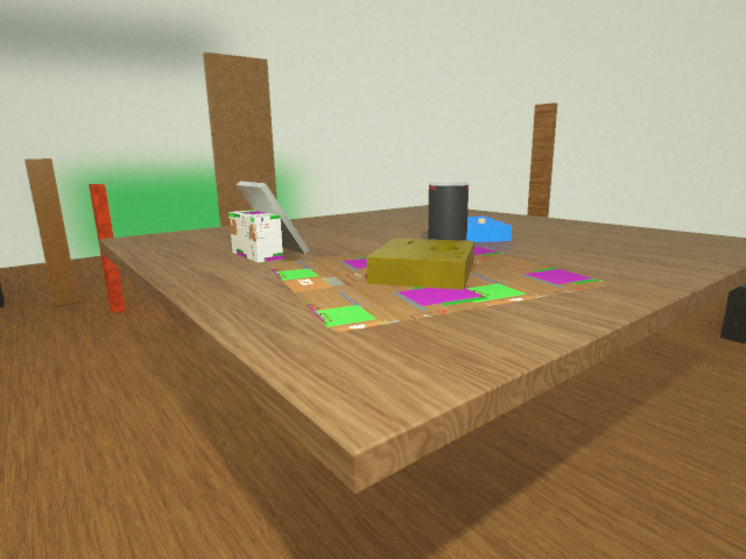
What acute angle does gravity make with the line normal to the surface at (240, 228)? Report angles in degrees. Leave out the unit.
90

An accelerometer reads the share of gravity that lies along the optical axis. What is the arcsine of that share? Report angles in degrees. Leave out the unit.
15

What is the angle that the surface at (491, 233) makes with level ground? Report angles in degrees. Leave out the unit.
90

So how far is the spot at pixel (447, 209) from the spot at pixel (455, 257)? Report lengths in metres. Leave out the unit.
0.177

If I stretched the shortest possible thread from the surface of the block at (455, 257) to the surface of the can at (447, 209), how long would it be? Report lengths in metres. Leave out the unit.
0.040

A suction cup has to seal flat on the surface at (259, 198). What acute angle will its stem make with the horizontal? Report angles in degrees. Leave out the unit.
31

